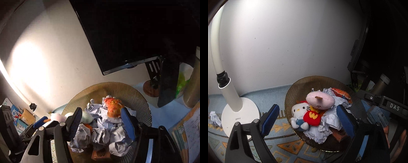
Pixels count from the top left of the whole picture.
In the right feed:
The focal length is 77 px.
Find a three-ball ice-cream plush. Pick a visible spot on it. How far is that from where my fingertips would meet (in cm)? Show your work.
Where the fingertips would meet: pixel (307, 103), depth ≈ 13.1 cm
Three-ball ice-cream plush: pixel (320, 101), depth ≈ 13.5 cm
Forward = object depth − fingertip depth = 13.5 − 13.1 = 0.4 cm
Right of the fingertips ≈ 2.5 cm
Down from the fingertips ≈ -0.2 cm
Distance = √(forward² + right² + down²) = √(0.4² + 2.5² + (-0.2)²) = 2.5 cm
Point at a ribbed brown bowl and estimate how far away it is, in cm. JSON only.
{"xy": [288, 100], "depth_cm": 19.7}
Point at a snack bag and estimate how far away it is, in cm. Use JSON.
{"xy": [341, 93], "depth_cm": 22.0}
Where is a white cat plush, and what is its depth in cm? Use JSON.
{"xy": [299, 112], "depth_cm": 16.2}
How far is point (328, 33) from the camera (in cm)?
20.9
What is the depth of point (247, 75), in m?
0.189
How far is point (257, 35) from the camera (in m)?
0.136
